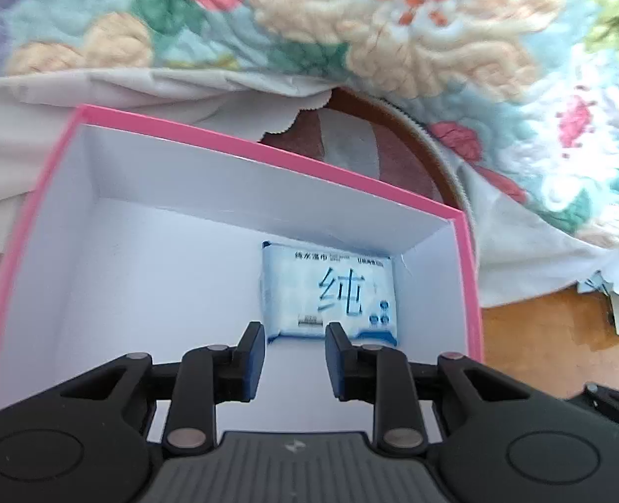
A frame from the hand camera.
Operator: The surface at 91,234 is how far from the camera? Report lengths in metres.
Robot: approximately 0.254 m
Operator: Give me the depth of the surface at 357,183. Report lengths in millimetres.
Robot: approximately 243 mm
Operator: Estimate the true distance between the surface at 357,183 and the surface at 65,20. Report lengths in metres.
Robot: approximately 0.229 m
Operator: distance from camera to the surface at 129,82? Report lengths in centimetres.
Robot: approximately 21.1 cm
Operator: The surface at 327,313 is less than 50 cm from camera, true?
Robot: yes
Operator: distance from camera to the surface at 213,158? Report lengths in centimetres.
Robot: approximately 22.2 cm
